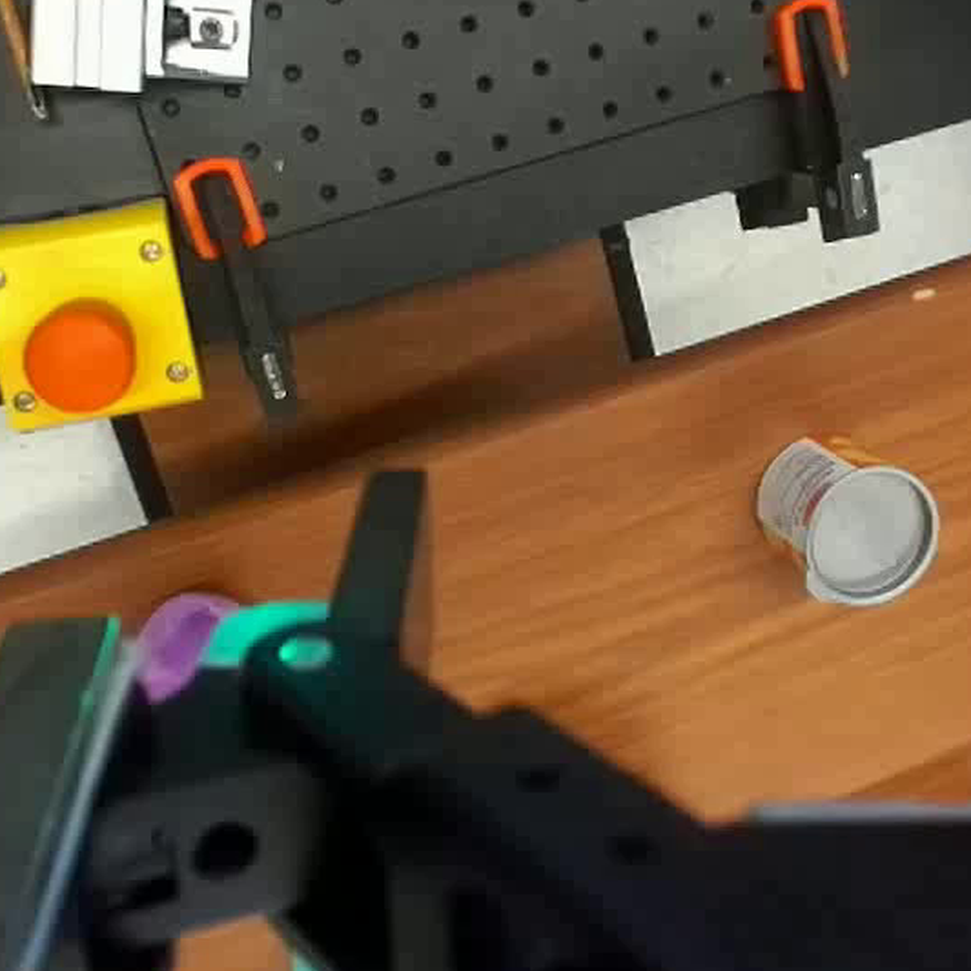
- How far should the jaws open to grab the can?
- about 6.1 centimetres
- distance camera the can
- about 56.4 centimetres
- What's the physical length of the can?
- about 8.6 centimetres
